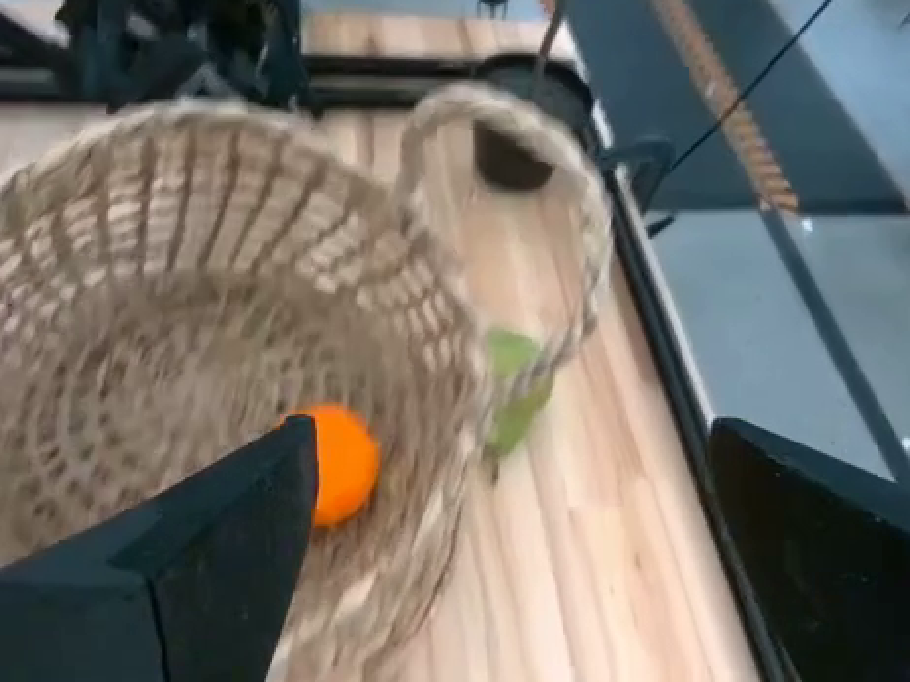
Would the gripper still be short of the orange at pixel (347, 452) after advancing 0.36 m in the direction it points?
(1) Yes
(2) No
(2)
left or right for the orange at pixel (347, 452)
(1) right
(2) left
(2)
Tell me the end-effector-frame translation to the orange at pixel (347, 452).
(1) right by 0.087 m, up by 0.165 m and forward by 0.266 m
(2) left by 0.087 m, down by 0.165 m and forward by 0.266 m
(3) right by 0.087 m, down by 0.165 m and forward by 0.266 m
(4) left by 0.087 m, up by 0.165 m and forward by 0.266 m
(2)
